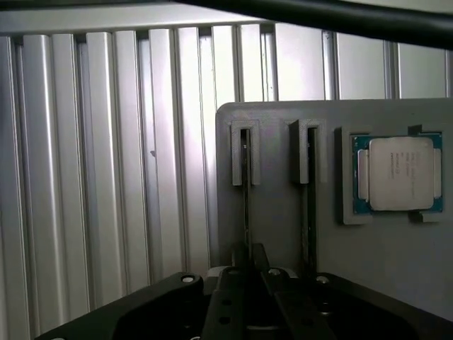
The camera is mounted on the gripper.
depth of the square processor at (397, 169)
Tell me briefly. The camera is 15.8 cm from the square processor at (397, 169).
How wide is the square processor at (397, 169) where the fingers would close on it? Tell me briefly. Probably around 5.1 cm.
